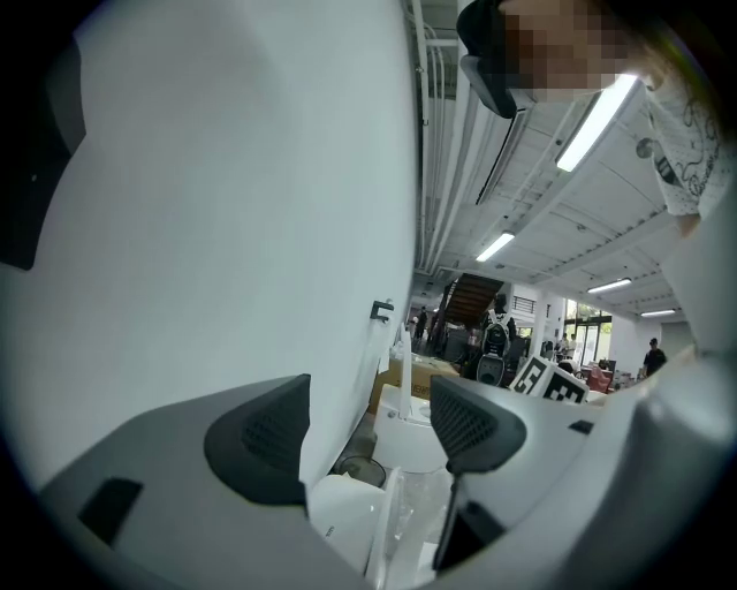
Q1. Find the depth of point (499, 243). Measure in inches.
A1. 86.2 inches

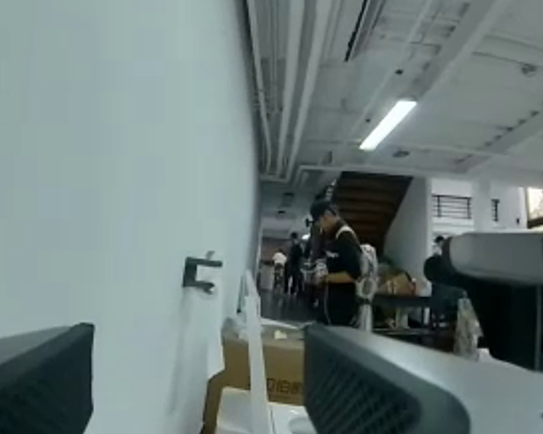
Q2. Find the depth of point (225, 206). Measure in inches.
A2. 65.0 inches

